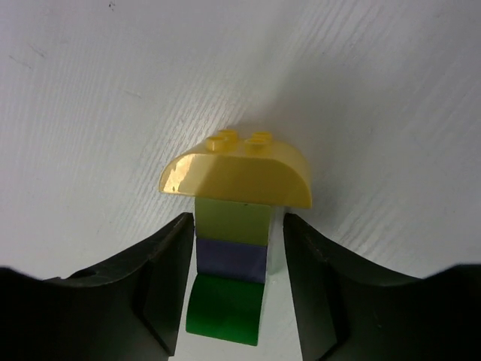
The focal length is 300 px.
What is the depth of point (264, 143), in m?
0.12
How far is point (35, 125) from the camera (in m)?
0.17
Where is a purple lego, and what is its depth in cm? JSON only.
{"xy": [222, 259], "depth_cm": 13.1}
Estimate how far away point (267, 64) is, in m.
0.13
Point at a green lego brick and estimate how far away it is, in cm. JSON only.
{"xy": [224, 304], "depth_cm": 12.7}
